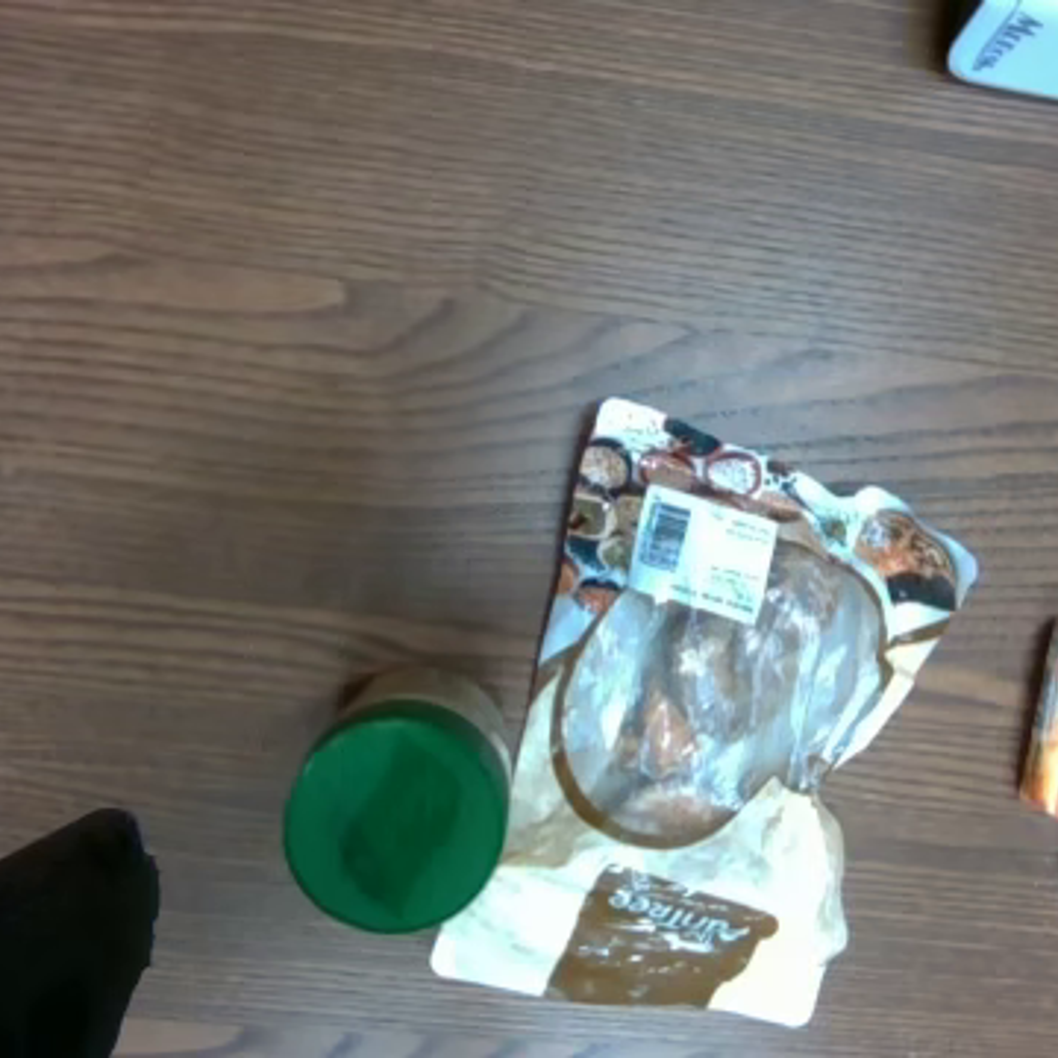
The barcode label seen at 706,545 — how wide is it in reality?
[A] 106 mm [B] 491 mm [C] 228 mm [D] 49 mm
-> [D]
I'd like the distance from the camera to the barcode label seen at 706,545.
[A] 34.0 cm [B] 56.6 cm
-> [A]
